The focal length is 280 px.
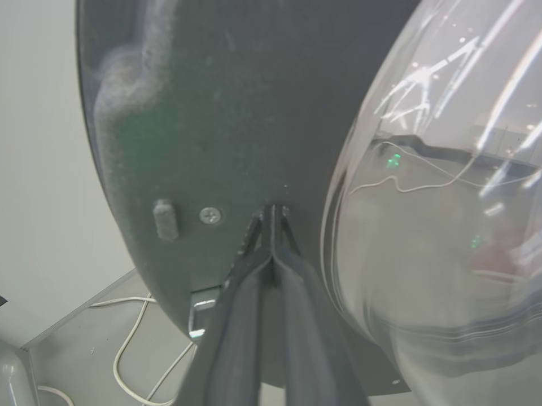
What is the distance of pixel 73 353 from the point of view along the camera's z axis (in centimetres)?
64.8

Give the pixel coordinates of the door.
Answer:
(218,112)

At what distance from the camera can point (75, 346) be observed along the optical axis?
2.171ft

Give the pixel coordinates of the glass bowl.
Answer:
(490,198)

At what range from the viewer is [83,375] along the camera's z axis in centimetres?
59.8

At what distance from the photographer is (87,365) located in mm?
620

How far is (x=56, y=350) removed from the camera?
0.658m

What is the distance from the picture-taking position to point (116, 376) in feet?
1.929

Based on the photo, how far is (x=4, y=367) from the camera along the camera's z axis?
0.487m
